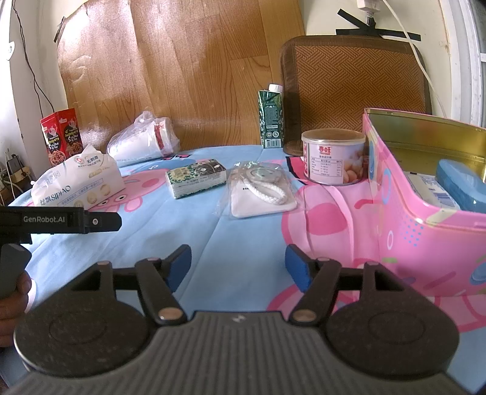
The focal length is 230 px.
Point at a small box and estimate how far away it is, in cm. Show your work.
Location: (205, 174)
Edges: (168, 185), (225, 168)
Size in pixels = sqrt((225 - 168)**2 + (185 - 168)**2) = 59 px
Physical size ~ 7.6 cm
Distance = focal length * physical size / size in pixels = 230 * 7.6 / 59 = 29.6 cm
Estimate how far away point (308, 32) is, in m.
0.39
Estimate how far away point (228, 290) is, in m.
0.15
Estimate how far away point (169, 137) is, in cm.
45.7
